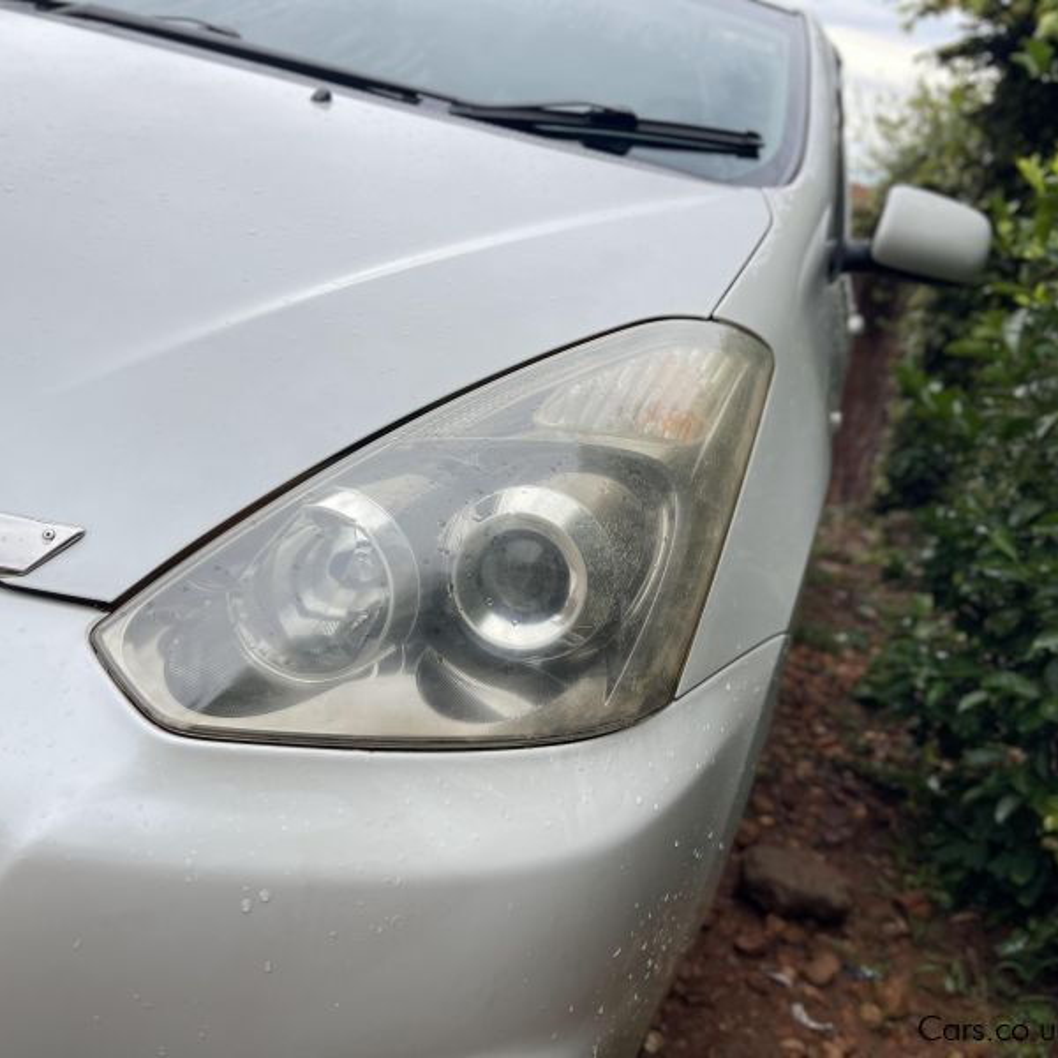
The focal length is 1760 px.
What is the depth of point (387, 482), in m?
1.780
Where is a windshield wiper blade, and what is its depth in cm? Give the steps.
Location: (612, 126)
Edge pixels: (450, 108), (760, 147)
Apparent size = sqrt((760 - 450)**2 + (147 - 108)**2) = 312 px
Physical size ~ 42.4 cm
Depth = focal length * physical size / apparent size = 1760 * 42.4 / 312 = 239.2 cm
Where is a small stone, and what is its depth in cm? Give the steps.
Location: (796, 884)
Edge pixels: (745, 864), (850, 905)
Apparent size = sqrt((850 - 745)**2 + (905 - 864)**2) = 113 px
Physical size ~ 17.3 cm
Depth = focal length * physical size / apparent size = 1760 * 17.3 / 113 = 269.5 cm
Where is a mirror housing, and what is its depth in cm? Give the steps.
Location: (923, 238)
Edge pixels: (843, 247), (991, 235)
Apparent size = sqrt((991 - 843)**2 + (247 - 235)**2) = 148 px
Physical size ~ 22.2 cm
Depth = focal length * physical size / apparent size = 1760 * 22.2 / 148 = 264.0 cm
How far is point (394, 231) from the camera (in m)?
1.980
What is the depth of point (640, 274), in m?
1.984
